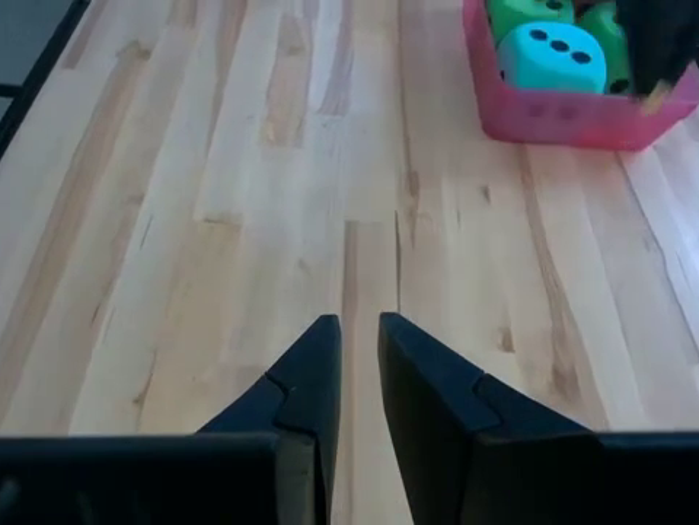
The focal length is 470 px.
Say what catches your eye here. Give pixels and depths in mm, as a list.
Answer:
- basket (573, 120): 446 mm

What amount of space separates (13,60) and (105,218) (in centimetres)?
180.0

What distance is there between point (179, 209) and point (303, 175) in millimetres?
114

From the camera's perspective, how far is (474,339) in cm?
36.6

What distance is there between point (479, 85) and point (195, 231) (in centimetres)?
32.8

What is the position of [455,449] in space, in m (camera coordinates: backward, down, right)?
(-0.063, 0.025, 0.014)

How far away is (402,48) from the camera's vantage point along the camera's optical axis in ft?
1.792

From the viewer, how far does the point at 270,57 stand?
0.519 metres

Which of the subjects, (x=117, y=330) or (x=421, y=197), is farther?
(x=421, y=197)

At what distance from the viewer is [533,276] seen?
40.1 cm

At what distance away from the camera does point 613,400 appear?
35.1cm

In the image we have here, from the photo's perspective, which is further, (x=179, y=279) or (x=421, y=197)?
(x=421, y=197)

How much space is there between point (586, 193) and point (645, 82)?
0.404ft

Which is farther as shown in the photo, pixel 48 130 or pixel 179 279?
pixel 48 130

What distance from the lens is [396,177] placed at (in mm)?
443

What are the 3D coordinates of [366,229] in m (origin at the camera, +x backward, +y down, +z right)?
(-0.409, -0.028, 0.014)

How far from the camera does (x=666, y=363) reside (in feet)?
1.213

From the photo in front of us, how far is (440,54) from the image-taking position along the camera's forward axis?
0.547m
